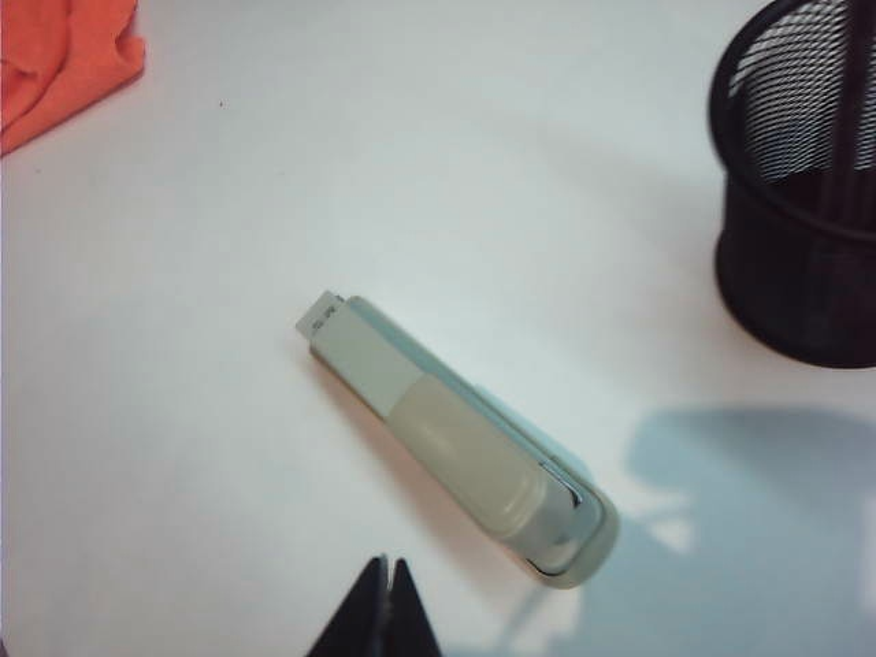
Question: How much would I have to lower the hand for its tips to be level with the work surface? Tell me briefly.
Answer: The fingertips are 0.157 m off the work surface.

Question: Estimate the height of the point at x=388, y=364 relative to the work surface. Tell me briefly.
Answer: The point at x=388, y=364 is 0.043 m above the work surface.

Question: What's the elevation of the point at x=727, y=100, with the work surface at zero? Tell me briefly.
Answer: Measured up from the work surface, the point at x=727, y=100 is at 0.097 m.

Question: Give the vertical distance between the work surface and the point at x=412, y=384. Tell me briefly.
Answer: The point at x=412, y=384 is 0.048 m above the work surface.

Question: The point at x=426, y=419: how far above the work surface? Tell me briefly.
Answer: Relative to the work surface, the height of the point at x=426, y=419 is 0.052 m.

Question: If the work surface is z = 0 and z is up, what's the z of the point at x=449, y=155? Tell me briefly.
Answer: Relative to the work surface, the height of the point at x=449, y=155 is 0.000 m.

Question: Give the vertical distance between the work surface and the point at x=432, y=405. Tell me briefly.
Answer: The point at x=432, y=405 is 0.052 m above the work surface.

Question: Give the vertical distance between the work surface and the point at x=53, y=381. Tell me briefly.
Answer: Measured up from the work surface, the point at x=53, y=381 is at 0.000 m.

